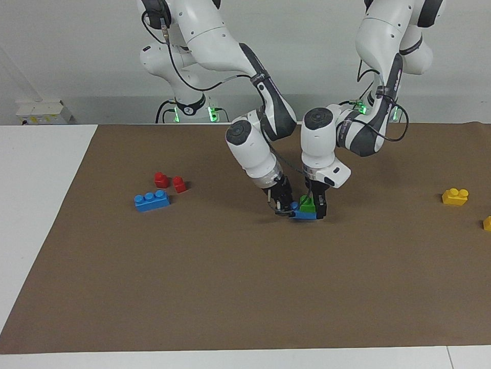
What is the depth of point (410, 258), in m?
0.927
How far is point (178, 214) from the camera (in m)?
0.997
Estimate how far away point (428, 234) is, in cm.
96.8
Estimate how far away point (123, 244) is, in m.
0.937
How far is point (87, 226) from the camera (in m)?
0.967
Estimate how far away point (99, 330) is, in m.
0.801
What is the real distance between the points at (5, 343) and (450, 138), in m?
1.504
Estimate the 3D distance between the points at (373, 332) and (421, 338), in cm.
12.0
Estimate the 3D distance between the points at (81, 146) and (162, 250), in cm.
56.5
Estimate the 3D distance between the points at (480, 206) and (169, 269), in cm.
99.9
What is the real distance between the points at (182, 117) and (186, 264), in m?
0.686
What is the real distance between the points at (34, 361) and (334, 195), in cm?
90.9
